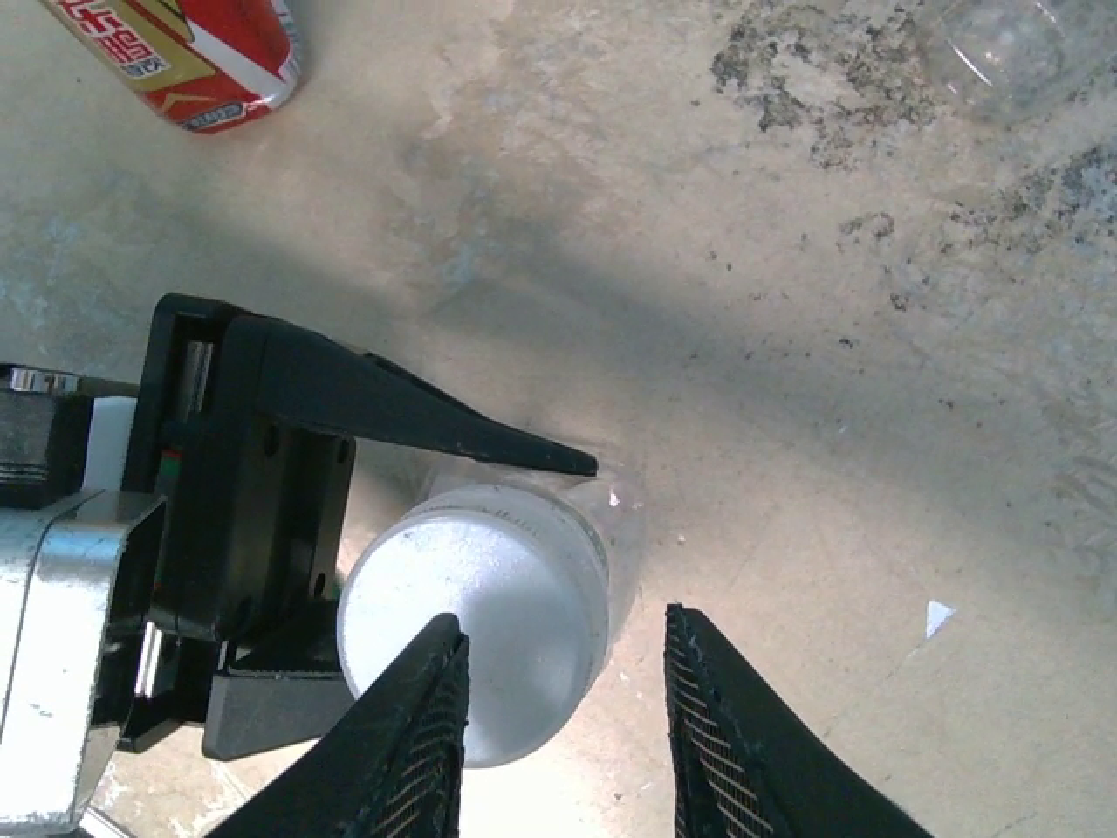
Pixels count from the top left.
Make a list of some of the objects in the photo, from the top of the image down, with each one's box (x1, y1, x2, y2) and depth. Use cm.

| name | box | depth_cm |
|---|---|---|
| clear plastic cup | [918, 0, 1117, 124] | 27.2 |
| red soda can | [40, 0, 300, 133] | 24.7 |
| clear plastic cup | [339, 459, 644, 768] | 9.8 |
| white paper scrap | [925, 601, 956, 639] | 25.2 |

